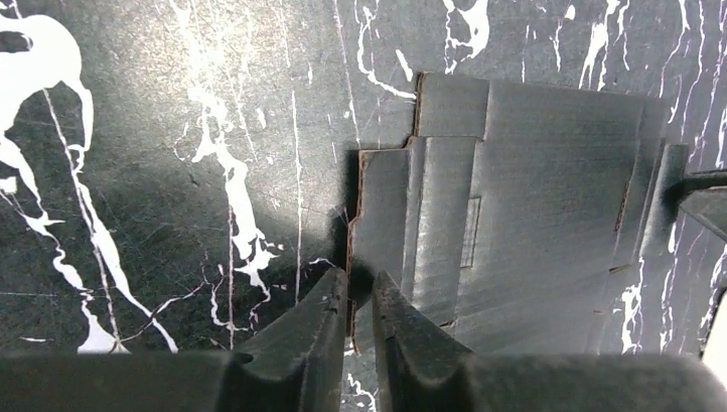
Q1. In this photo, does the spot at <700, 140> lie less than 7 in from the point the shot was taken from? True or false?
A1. false

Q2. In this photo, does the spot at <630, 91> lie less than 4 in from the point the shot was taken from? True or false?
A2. false

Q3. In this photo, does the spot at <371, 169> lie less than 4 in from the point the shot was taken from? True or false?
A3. false

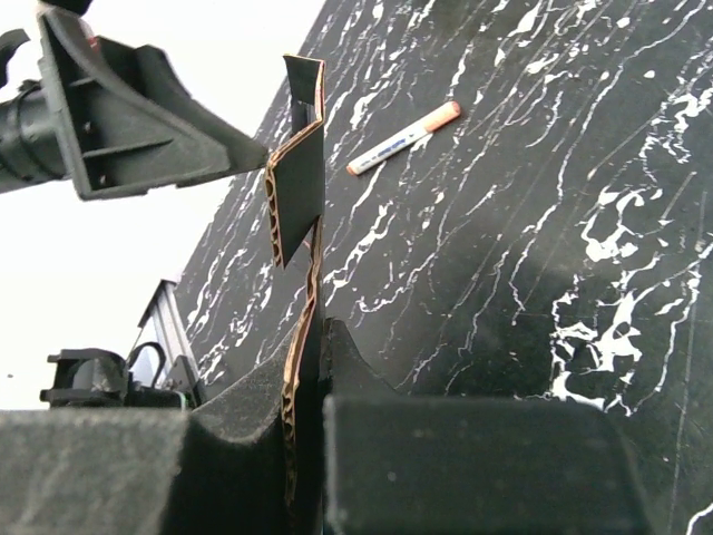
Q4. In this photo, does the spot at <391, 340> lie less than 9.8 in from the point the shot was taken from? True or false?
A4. false

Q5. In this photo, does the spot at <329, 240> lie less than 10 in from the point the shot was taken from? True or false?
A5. false

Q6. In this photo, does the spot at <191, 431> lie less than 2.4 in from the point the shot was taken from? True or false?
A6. true

